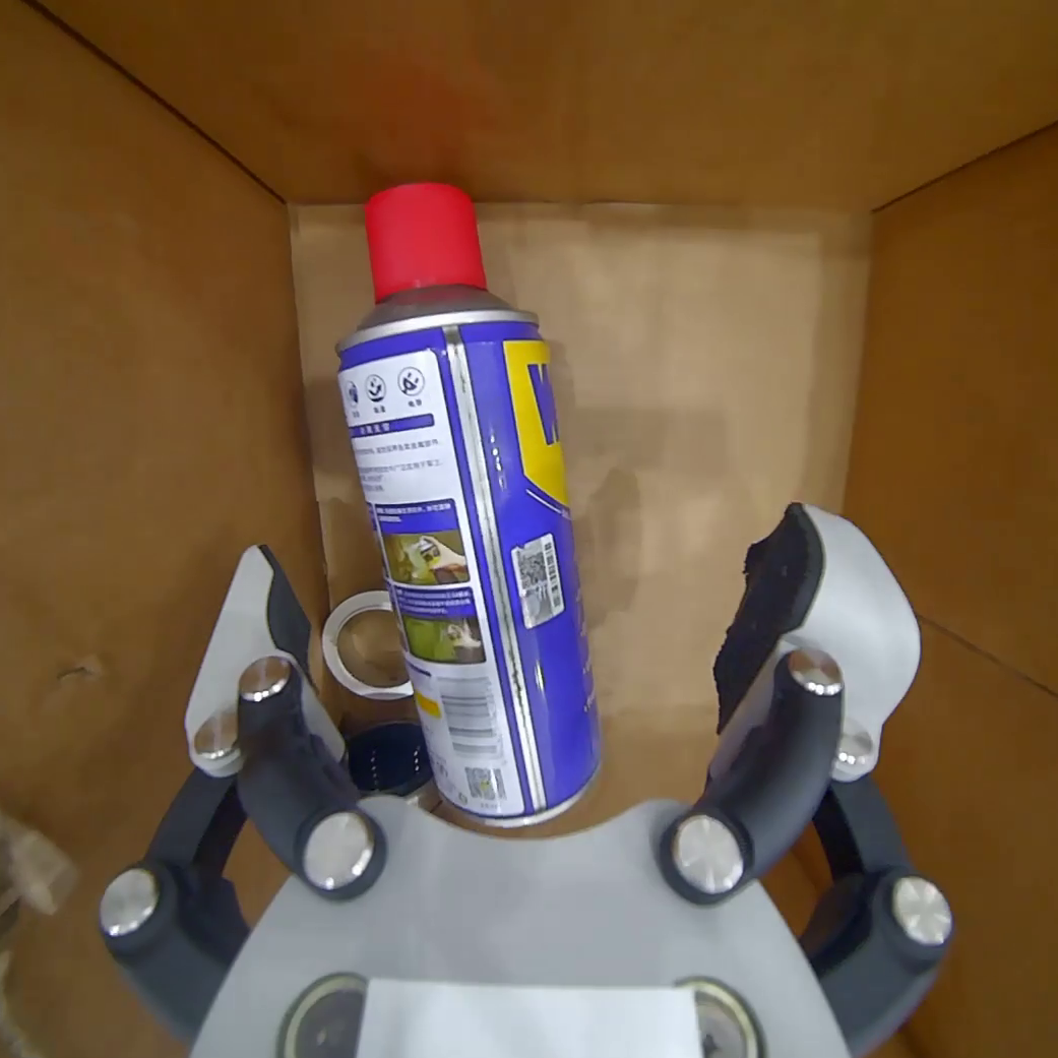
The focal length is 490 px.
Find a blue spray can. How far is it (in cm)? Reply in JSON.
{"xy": [478, 509], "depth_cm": 13.4}
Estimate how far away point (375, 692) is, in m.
0.203
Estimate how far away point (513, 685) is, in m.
0.147
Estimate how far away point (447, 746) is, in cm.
15.6
